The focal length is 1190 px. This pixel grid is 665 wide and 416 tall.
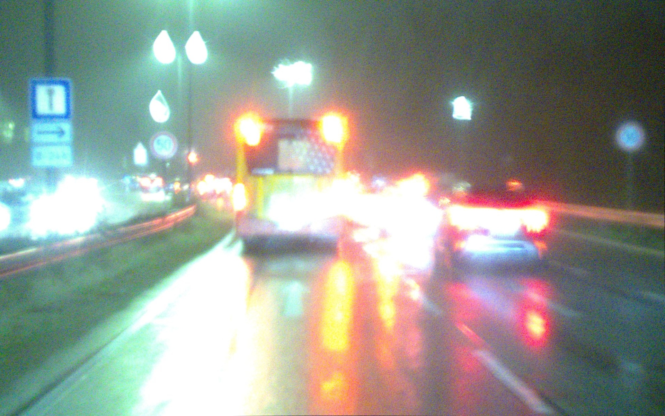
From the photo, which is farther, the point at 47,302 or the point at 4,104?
the point at 4,104

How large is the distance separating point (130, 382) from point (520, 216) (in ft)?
40.8

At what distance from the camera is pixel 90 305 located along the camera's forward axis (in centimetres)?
1445

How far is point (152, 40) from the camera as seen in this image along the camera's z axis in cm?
1760

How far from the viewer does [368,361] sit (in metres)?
10.8

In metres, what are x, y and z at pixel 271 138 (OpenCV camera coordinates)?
(-1.34, -1.47, 27.03)

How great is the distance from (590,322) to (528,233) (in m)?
7.07

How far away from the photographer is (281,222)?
2705 centimetres

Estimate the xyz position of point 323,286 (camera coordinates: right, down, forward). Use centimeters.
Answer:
(-16, 186, 2699)

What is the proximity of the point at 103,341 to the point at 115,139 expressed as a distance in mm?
6335

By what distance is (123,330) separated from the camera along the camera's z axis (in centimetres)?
1281

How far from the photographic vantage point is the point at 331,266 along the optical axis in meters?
27.2

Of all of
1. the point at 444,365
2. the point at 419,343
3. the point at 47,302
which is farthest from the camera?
the point at 47,302

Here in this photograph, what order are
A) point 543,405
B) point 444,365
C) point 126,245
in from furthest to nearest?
1. point 126,245
2. point 444,365
3. point 543,405

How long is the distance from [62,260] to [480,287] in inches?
291

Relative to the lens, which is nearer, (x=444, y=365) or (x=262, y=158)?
(x=444, y=365)

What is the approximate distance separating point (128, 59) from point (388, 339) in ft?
23.4

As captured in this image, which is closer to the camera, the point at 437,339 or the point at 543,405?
the point at 543,405

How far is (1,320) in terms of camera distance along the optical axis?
12.2 metres

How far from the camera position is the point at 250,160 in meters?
27.0

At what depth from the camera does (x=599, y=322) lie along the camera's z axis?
1389 cm

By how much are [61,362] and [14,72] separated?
767 centimetres

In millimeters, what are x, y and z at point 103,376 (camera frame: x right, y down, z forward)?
(-1862, 1409, 9741)
